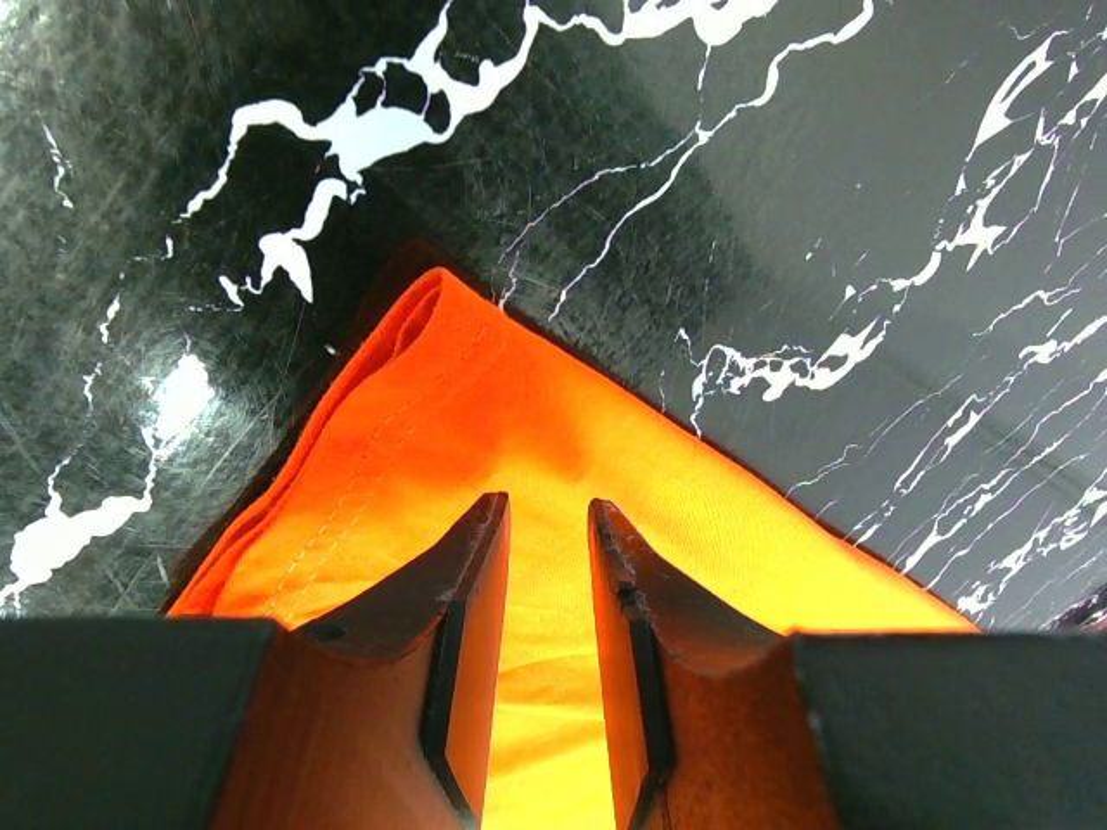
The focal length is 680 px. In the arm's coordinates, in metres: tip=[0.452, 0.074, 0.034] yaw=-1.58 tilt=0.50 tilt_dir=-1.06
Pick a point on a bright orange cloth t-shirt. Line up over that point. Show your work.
Bright orange cloth t-shirt: at (455, 407)
Going straight down, the gripper lands at: (515, 460)
Gap right in the picture ≈ -0.013 m
Gap up in the picture ≈ 0.019 m
Picture right, in the arm's axes = (cos(yaw), sin(yaw)) = (cos(-1.58), sin(-1.58)) = (-0.009, -1.000)
Picture up, in the arm's axes = (-sin(yaw), cos(yaw)) = (1.000, -0.009)
Move = gap right * picture right + gap up * picture up = -0.013 * (-0.009, -1.000) + 0.019 * (1.000, -0.009) = (0.019, 0.013) m
New position = tip + move = (0.452, 0.074) + (0.019, 0.013) = (0.471, 0.087) m
Distance to move = sqrt(0.019^2 + 0.013^2) = 0.023 m
Lined up already (within 0.02 m)? 0.023 >= 0.02, so no
